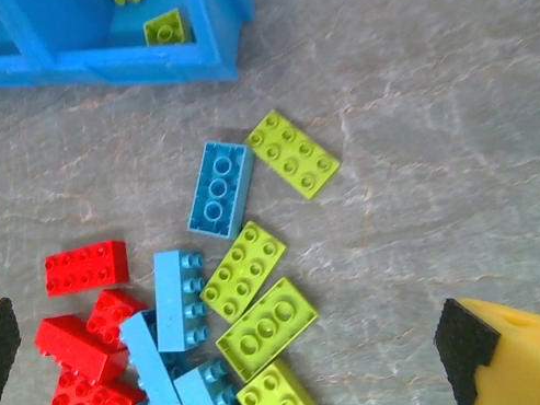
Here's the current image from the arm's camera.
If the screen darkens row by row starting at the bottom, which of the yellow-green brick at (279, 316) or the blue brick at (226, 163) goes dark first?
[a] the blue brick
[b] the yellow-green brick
[b]

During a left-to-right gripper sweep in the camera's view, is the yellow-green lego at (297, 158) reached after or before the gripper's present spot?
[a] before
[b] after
[b]

